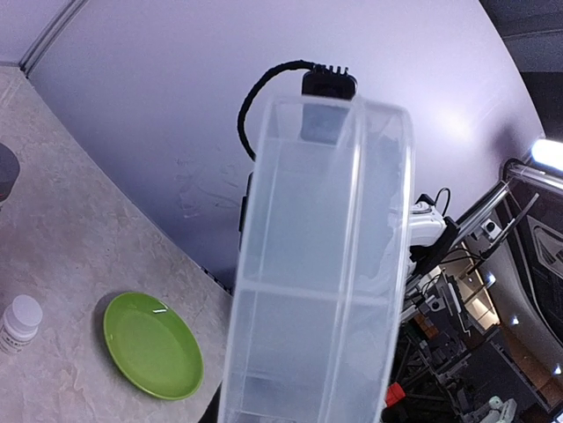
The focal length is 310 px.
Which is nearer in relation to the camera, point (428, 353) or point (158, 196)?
point (158, 196)

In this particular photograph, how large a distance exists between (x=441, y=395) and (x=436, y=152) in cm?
309.2

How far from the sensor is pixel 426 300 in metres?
0.813

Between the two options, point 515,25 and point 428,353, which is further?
point 428,353

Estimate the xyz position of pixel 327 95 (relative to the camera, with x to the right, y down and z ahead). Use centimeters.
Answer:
(2.9, -7.4, 18.6)

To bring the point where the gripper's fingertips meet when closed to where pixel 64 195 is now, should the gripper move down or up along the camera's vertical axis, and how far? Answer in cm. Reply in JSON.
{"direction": "up", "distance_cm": 7.6}

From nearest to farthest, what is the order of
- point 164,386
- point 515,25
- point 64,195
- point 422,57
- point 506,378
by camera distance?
point 164,386
point 64,195
point 422,57
point 515,25
point 506,378

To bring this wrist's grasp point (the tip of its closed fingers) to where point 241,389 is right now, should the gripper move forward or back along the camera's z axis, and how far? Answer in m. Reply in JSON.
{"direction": "back", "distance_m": 0.035}

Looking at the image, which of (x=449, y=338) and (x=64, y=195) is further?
(x=449, y=338)

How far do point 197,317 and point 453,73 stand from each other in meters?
0.746

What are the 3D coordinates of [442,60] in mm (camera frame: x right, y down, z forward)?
(370, -350, 594)

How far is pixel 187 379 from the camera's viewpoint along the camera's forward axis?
0.344 metres

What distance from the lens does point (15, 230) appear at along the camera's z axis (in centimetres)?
26.7

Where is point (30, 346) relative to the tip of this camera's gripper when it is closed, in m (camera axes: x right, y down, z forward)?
(-0.235, 0.074, 0.108)

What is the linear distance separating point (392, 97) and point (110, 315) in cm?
65.0

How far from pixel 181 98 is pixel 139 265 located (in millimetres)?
341

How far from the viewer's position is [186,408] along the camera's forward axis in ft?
1.032

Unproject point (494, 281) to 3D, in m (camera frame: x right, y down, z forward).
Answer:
(3.940, 1.286, 4.752)

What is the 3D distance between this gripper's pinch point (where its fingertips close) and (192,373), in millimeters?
330

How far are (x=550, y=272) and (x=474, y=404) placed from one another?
210.5cm

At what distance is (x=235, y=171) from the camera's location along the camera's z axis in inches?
25.16

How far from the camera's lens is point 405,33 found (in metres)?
0.570

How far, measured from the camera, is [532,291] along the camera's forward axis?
3588 millimetres

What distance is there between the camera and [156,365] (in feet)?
1.068

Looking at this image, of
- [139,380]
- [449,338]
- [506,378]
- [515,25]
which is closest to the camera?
[139,380]

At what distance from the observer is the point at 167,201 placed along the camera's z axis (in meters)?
0.645

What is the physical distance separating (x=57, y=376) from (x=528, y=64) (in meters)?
3.154
